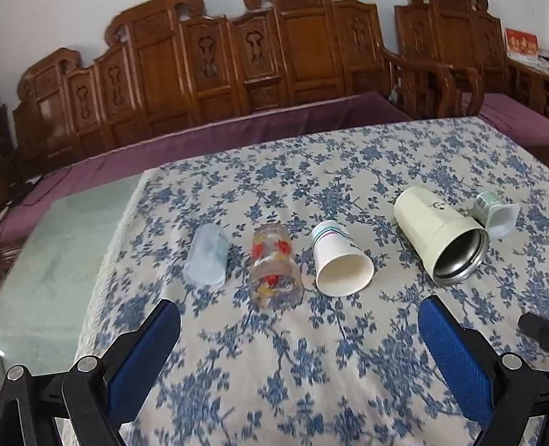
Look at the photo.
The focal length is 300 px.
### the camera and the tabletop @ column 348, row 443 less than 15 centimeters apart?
no

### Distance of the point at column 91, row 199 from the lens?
around 70.6 centimeters

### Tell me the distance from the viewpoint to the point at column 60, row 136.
around 129.4 centimeters

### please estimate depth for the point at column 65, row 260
around 52.4 centimeters

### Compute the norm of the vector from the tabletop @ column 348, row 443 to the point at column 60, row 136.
around 180.2 centimeters

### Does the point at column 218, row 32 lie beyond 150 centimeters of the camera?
no

